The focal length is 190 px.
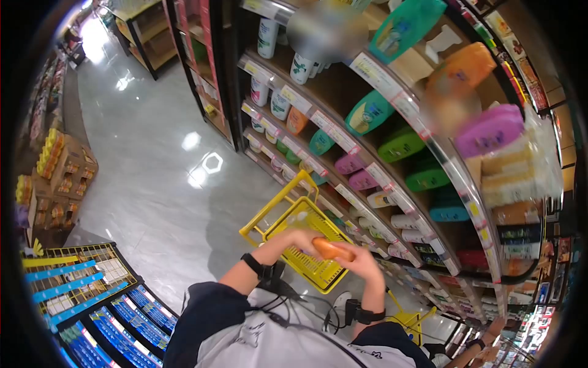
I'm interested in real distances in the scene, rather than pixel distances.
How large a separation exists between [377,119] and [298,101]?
21.7 centimetres

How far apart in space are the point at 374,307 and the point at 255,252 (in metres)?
0.30

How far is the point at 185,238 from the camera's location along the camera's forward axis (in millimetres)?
1103

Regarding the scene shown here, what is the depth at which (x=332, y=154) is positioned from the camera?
668 mm

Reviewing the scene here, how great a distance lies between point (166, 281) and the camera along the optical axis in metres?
1.03

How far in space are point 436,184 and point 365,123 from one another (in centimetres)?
24.2

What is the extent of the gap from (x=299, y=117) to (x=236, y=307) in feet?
1.85

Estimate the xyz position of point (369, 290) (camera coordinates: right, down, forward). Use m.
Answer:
(0.157, 0.225, 0.374)

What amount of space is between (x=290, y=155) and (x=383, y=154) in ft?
1.79

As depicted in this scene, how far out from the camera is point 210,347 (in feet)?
0.45

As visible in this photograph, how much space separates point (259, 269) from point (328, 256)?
0.17 m

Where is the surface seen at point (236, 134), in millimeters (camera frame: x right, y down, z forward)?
(-428, -379, 1146)

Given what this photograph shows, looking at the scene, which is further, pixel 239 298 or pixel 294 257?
pixel 294 257

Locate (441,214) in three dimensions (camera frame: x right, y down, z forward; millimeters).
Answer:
(435, 69, 464)

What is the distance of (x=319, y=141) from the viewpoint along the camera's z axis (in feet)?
2.02

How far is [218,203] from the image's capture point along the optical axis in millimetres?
1238

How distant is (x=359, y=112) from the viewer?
387 millimetres

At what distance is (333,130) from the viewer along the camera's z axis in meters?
0.47

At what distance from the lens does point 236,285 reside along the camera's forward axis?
347mm
